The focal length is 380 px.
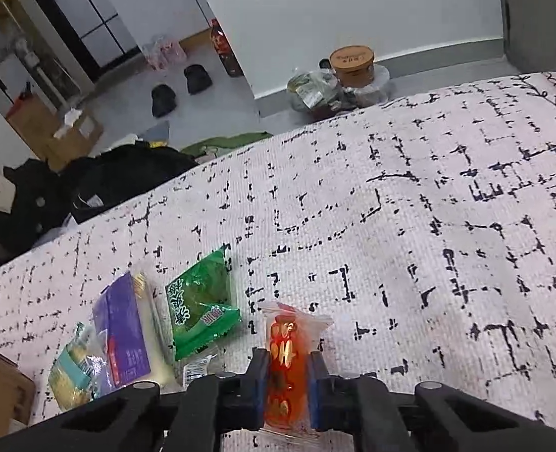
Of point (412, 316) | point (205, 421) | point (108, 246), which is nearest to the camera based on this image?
point (205, 421)

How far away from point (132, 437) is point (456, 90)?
1.029 feet

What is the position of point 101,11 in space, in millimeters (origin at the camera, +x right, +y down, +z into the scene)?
(-1373, -1719, 2373)

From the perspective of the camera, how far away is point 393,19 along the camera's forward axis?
1.045 m

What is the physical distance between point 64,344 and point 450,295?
302 mm

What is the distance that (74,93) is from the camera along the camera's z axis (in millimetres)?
2684

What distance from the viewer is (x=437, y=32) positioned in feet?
3.481

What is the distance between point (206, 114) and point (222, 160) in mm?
1233

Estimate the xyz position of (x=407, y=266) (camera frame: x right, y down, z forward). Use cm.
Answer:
(6.5, 1.9, 18.0)

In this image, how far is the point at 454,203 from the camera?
0.201 meters

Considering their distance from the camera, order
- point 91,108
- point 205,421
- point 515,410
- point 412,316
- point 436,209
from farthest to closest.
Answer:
1. point 91,108
2. point 436,209
3. point 412,316
4. point 515,410
5. point 205,421

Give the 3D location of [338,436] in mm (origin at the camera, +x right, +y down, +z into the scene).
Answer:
(28, 97, 154)

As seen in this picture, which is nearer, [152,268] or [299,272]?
[299,272]

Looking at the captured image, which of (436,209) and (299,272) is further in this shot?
(299,272)

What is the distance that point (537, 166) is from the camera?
192mm

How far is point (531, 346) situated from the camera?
0.131 metres

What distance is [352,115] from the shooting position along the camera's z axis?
301 mm

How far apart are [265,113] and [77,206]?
0.700 meters

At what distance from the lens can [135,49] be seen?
2.652 m

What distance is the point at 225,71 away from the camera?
5.513 ft

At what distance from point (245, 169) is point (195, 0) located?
2.223 m

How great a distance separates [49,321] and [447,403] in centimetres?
36.1

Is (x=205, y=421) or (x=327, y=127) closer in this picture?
(x=205, y=421)
